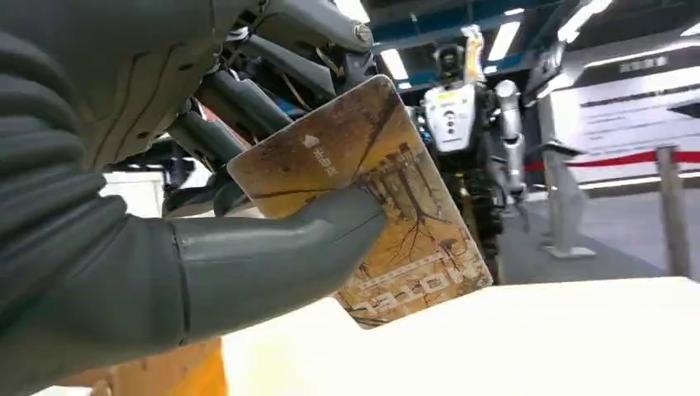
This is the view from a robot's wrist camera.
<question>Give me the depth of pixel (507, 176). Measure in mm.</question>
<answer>Pixel (507, 176) sits about 1954 mm away.</answer>
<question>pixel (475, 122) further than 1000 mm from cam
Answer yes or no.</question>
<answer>yes</answer>
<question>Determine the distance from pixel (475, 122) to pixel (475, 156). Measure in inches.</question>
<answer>They're about 8.2 in apart.</answer>
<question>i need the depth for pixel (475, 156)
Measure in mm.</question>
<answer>It's 2083 mm away.</answer>
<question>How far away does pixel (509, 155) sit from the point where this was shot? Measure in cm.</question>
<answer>It's 193.0 cm away.</answer>
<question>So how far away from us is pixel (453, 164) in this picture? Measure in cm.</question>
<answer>It's roughly 218.0 cm from the lens.</answer>
